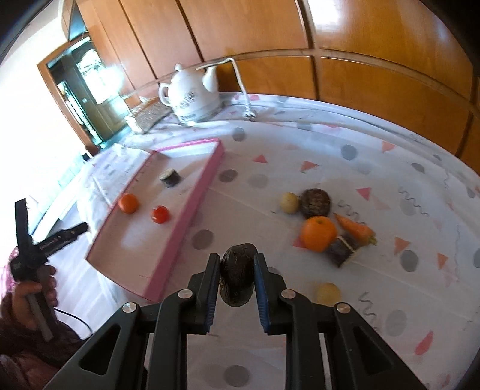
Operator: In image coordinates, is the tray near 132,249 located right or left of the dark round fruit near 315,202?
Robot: Left
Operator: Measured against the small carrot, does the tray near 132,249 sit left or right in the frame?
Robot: Left
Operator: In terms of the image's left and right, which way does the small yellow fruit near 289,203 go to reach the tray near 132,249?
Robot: Left
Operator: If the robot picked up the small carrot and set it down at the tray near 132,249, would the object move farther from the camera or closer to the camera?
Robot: Farther
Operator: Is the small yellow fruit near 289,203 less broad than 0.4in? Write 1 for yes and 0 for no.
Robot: 0
